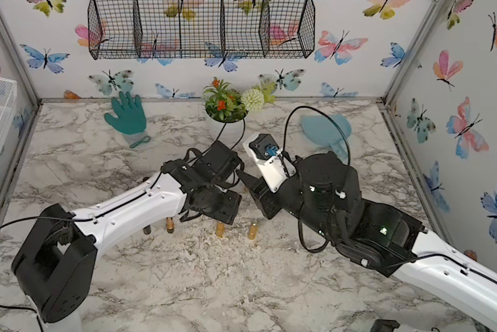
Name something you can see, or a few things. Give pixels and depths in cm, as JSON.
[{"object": "artificial flower plant", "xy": [223, 102], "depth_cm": 100.1}]
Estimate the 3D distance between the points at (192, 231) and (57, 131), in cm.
53.8
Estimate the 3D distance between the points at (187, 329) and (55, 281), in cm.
44.8
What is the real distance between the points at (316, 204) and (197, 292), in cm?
46.7
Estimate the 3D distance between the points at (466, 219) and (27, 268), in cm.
110.3
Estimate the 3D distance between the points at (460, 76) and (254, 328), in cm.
80.5
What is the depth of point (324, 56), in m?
1.152
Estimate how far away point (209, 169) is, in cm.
66.9
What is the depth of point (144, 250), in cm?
91.4
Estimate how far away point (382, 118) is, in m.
1.203
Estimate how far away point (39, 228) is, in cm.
47.5
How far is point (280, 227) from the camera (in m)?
0.950
